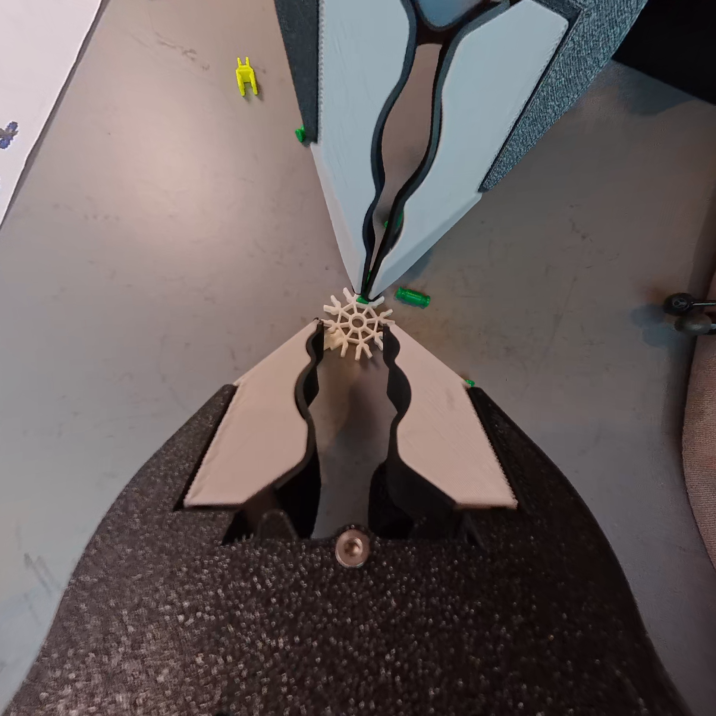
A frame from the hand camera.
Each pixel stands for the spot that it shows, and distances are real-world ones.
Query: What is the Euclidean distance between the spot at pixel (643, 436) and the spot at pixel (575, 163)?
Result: 6.4 inches.
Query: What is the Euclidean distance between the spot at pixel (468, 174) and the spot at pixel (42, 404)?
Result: 8.2 inches.
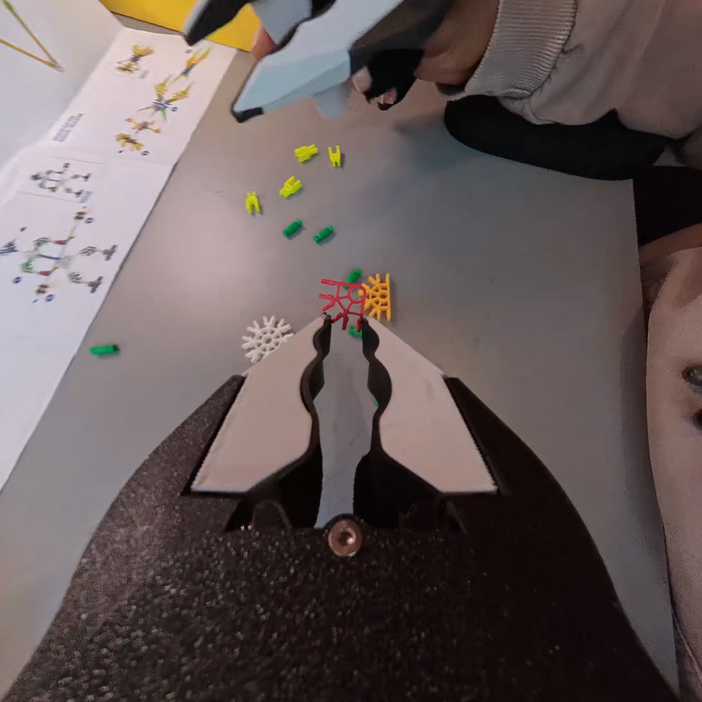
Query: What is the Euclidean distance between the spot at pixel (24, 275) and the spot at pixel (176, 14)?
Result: 12.7 inches.
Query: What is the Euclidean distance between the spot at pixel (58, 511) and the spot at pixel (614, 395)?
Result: 14.8 inches.
